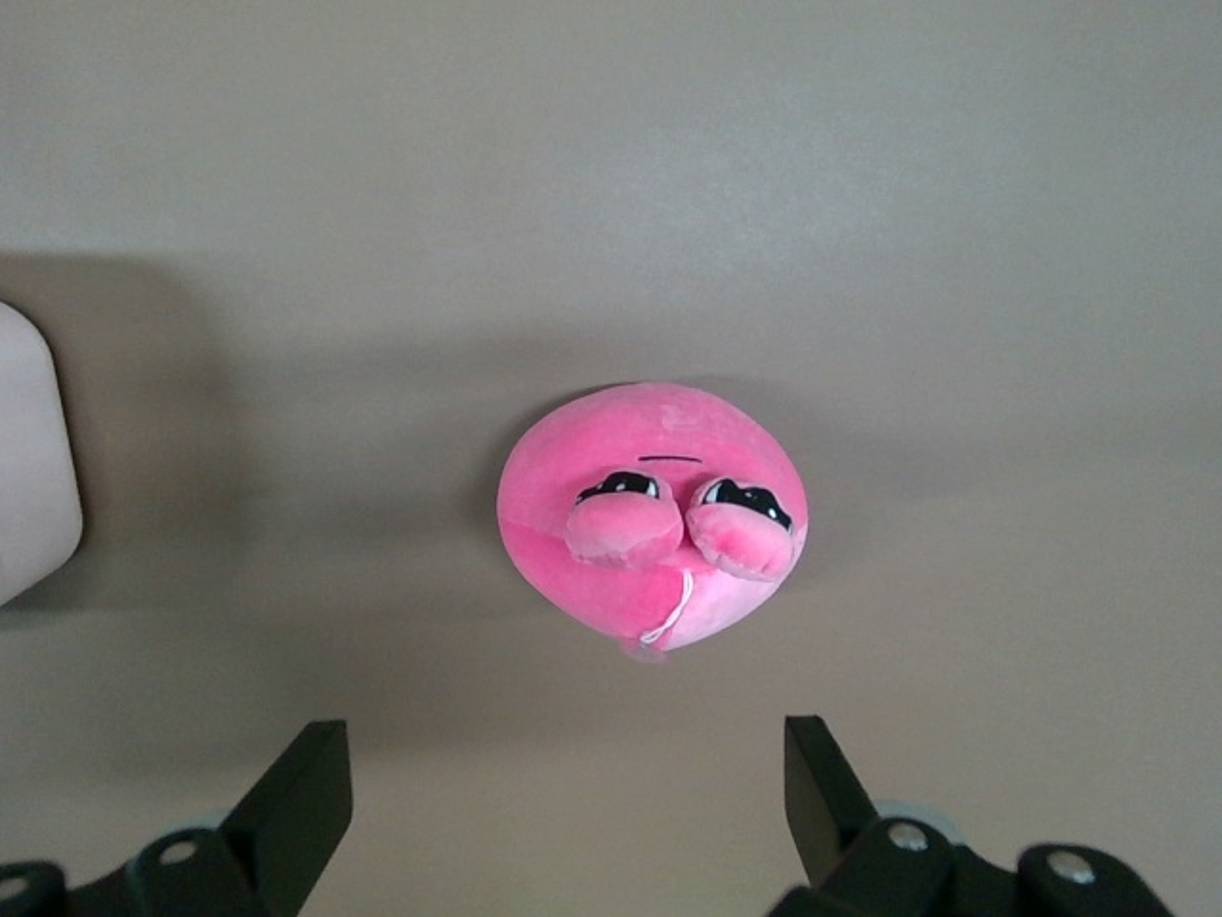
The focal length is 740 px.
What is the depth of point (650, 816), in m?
0.588
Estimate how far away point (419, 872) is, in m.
0.602
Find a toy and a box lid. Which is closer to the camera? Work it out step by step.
Toy: pixel (650, 509), depth ≈ 33.0 cm
Box lid: pixel (29, 459), depth ≈ 44.5 cm
Depths: 33.0 < 44.5
Closer: toy
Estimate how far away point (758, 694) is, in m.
0.559
